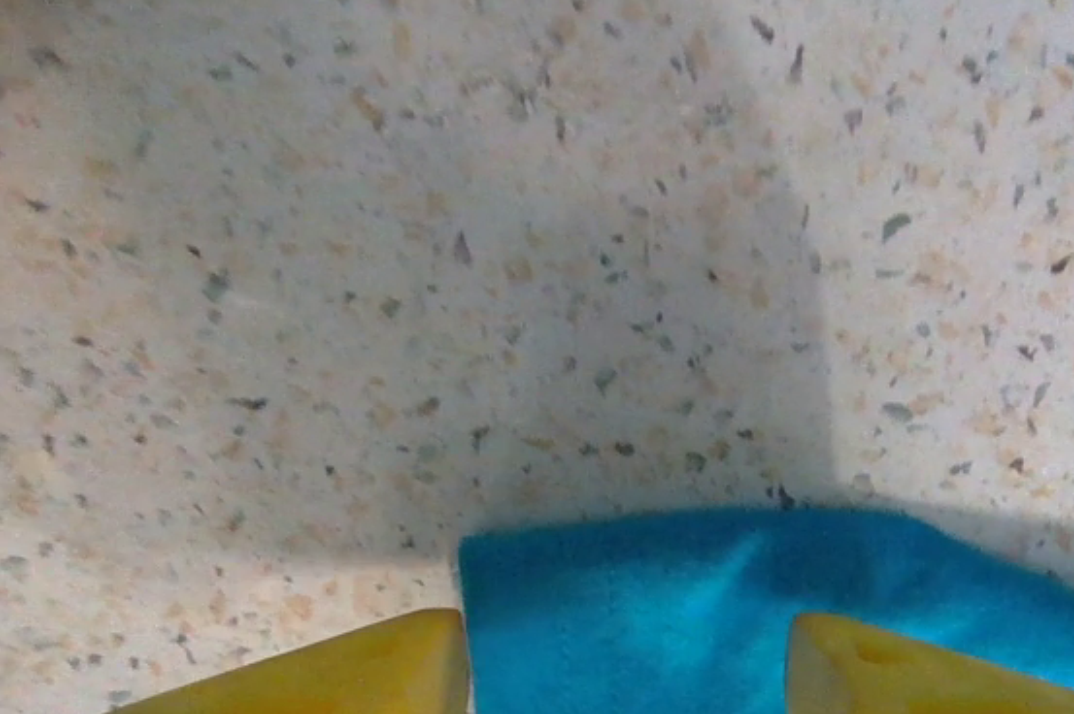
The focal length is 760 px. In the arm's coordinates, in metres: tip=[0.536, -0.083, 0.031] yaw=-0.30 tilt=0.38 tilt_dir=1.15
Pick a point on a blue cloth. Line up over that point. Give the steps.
Blue cloth: pixel (628, 637)
Spot straight below the gripper: (620, 611)
Error right in the image ≈ 0.001 m
Error up in the image ≈ -0.004 m
Image right, in the arm's axes = (cos(yaw), sin(yaw)) = (cos(-0.30), sin(-0.30)) = (0.955, -0.296)
Image up, in the arm's axes = (-sin(yaw), cos(yaw)) = (0.296, 0.955)
Move = error right · image right + error up · image up = 0.001 · (0.955, -0.296) + (-0.004) · (0.296, 0.955) = (0.000, -0.004) m
New position = tip + move = (0.536, -0.083) + (0.000, -0.004) = (0.536, -0.087) m
Length of the move = √(0.000² + (-0.004)²) = 0.004 m
Lined up before moving (within 0.02 m)? 0.004 < 0.02, so yes
